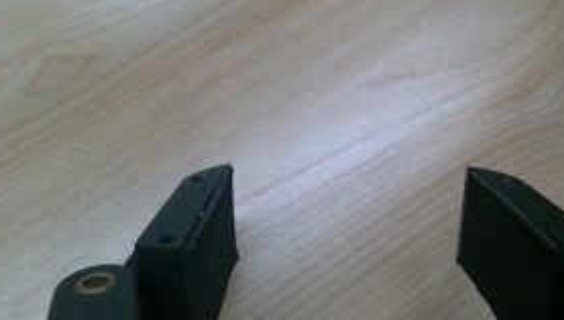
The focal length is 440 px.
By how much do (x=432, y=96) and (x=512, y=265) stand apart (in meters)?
0.08

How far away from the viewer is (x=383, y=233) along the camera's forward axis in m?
0.12

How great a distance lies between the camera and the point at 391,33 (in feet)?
0.49

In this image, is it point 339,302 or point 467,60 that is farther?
point 467,60

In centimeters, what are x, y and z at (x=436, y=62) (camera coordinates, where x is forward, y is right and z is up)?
(14.7, 5.2, 3.3)

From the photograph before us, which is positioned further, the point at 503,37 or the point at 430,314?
the point at 503,37

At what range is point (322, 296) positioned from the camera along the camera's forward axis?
11.7 cm

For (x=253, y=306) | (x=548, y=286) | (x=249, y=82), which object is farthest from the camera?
(x=249, y=82)

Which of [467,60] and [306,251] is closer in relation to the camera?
[306,251]

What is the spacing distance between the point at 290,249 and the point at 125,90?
6.9 centimetres

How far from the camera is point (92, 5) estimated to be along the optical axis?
148 millimetres

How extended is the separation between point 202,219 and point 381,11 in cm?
10.9

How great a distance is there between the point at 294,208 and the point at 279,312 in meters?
0.03

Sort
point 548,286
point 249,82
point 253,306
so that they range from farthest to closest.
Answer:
point 249,82, point 253,306, point 548,286

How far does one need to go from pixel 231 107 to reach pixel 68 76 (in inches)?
1.96

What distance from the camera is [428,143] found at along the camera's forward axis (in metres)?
0.14

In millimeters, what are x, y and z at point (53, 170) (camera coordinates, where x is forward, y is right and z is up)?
(126, -63, -3)

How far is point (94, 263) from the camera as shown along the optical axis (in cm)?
11.7

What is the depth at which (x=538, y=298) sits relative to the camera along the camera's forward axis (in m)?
0.07

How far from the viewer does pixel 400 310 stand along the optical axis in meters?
0.12

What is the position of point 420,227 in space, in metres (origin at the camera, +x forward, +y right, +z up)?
(0.125, 0.040, -0.019)

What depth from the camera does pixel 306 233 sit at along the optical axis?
0.403 ft
